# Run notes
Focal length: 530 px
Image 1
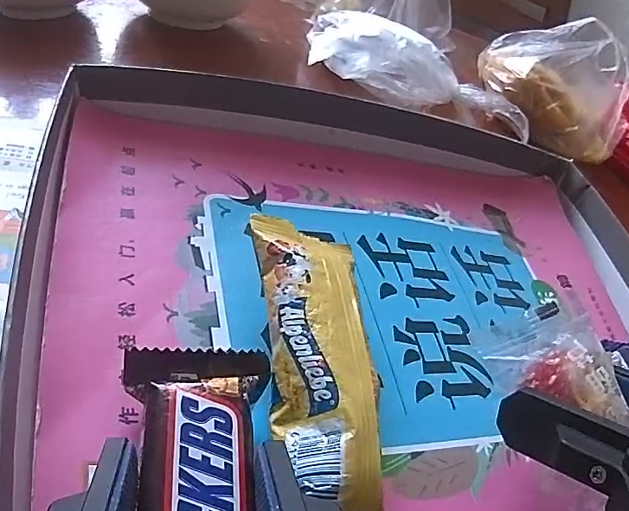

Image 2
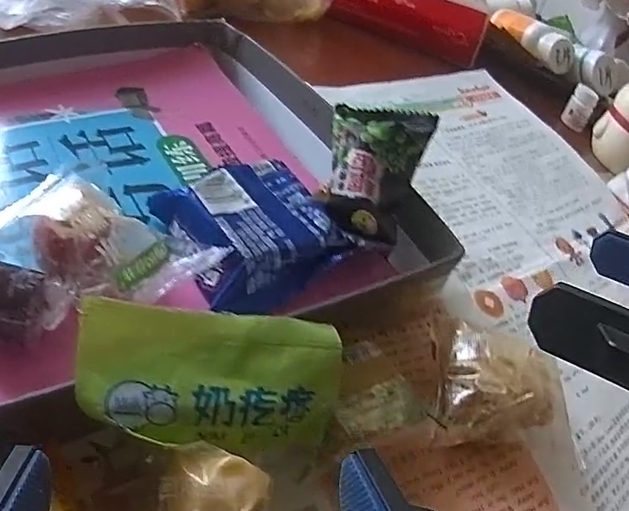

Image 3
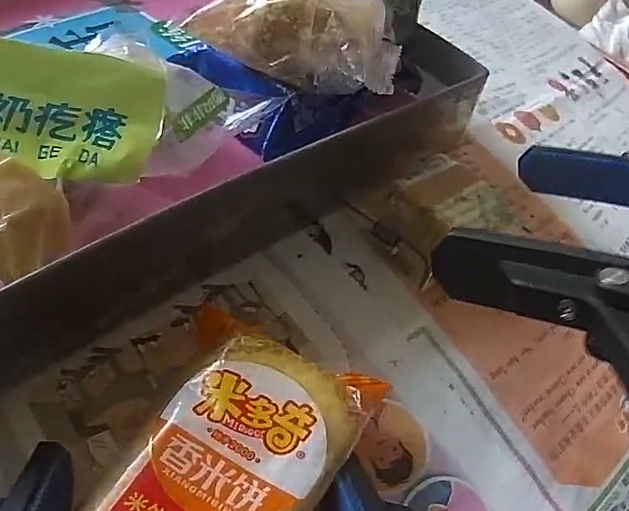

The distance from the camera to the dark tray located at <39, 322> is 0.109 metres.
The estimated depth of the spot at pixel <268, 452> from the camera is 0.101 metres.
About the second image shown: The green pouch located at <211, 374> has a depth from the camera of 0.142 metres.
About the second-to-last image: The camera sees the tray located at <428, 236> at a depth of 0.233 metres.
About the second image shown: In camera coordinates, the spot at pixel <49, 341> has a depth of 0.162 metres.
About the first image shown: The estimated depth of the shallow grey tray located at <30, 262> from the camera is 0.137 metres.
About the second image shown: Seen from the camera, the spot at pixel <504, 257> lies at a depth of 0.300 metres.
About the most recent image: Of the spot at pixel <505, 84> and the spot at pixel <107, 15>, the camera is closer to the spot at pixel <107, 15>.
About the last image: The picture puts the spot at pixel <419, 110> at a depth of 0.180 metres.
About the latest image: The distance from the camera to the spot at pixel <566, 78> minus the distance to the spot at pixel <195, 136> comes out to 0.191 metres.
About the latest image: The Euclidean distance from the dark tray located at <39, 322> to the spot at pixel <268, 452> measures 0.059 metres.
